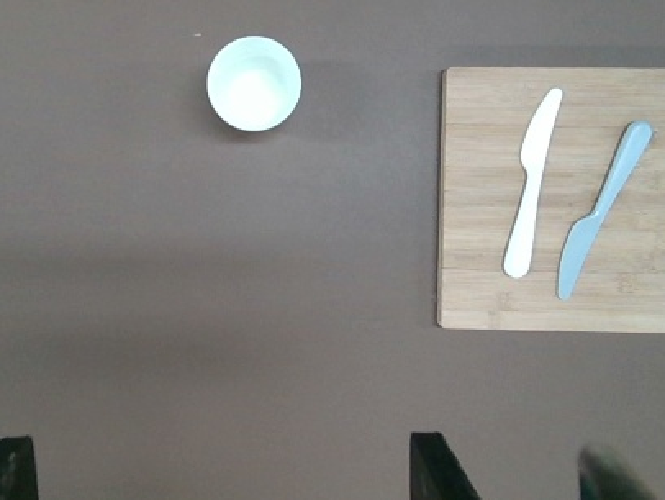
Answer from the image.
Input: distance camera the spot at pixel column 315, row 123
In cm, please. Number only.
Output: 58.9
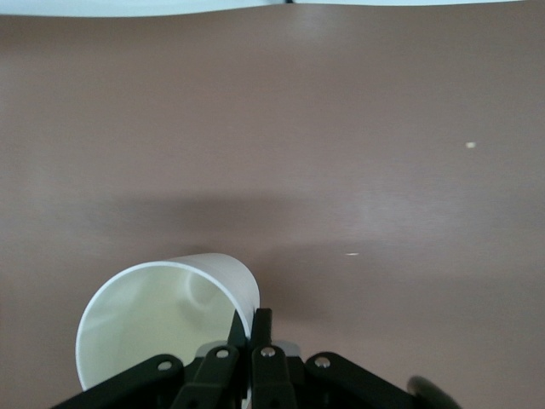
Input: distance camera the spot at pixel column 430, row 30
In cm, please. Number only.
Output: 26.2
